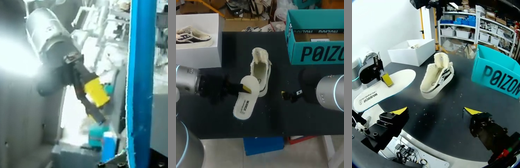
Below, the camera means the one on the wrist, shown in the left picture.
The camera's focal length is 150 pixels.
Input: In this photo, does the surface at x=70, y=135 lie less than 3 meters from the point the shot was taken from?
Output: no
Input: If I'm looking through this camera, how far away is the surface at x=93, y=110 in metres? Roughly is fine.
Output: 0.3 meters
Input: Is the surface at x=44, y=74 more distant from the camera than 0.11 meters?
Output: yes
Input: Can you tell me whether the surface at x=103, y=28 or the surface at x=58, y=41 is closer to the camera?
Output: the surface at x=58, y=41
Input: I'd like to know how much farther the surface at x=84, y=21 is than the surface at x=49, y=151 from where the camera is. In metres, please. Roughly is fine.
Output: 1.1 meters
